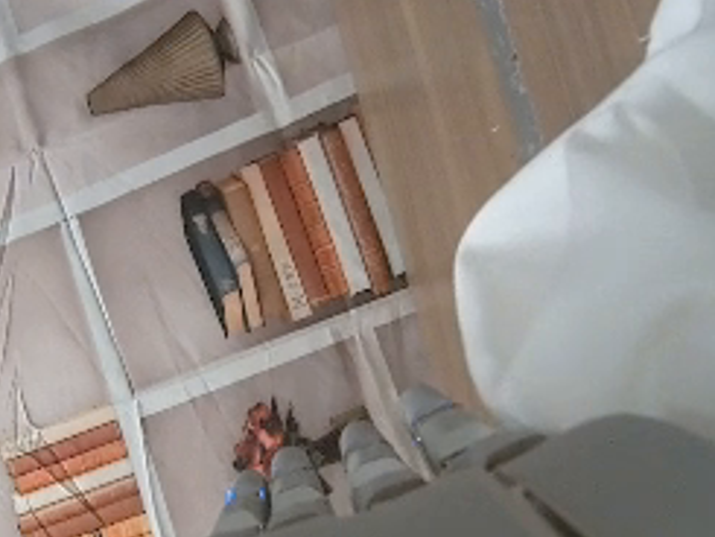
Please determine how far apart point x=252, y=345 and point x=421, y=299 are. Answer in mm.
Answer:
Around 131 mm.
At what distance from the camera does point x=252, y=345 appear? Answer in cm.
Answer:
It's about 50.4 cm away.
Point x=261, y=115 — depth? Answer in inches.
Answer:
Approximately 21.6 in.
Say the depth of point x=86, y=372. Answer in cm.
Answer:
About 48.7 cm from the camera.
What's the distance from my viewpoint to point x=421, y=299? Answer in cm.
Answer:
I'd say 50.6 cm.
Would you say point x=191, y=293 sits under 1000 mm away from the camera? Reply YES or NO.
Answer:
YES
